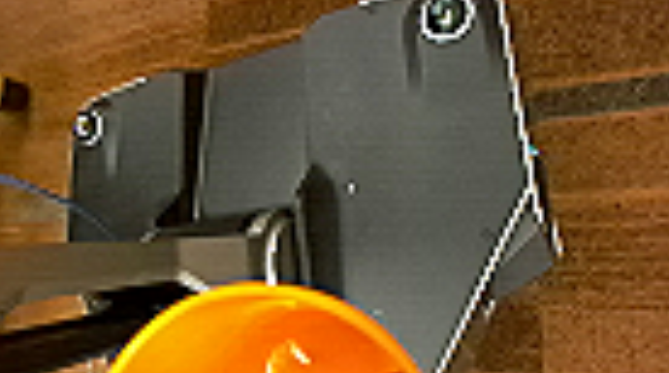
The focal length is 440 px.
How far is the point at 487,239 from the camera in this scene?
1.321 ft

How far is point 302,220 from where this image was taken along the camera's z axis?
0.440 meters

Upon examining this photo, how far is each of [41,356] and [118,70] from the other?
932mm

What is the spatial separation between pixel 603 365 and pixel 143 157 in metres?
0.722

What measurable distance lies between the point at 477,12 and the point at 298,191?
0.853 ft

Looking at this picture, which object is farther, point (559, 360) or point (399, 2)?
point (559, 360)

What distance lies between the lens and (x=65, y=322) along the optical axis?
29.8cm

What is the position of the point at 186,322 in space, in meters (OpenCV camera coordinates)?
(-0.046, 0.042, 0.135)

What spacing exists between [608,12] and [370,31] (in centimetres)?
39.8

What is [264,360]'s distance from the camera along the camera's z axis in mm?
161

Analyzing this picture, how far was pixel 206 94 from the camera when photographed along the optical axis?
65.0 centimetres

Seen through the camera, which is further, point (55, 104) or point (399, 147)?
point (55, 104)

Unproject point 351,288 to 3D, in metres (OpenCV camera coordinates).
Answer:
(0.018, 0.105, 0.444)

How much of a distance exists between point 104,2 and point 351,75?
0.896m

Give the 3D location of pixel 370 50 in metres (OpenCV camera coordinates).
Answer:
(0.041, -0.152, 0.497)

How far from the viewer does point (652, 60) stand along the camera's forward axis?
61.9 cm

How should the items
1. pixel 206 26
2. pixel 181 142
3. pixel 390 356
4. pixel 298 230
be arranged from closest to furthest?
1. pixel 390 356
2. pixel 298 230
3. pixel 181 142
4. pixel 206 26

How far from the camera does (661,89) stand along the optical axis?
2.008ft

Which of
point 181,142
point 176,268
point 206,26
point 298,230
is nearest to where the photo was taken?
point 176,268

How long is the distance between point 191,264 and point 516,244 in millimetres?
287

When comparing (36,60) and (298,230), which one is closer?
(298,230)

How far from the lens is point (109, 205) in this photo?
2.096 ft

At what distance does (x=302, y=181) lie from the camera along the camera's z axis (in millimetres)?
469
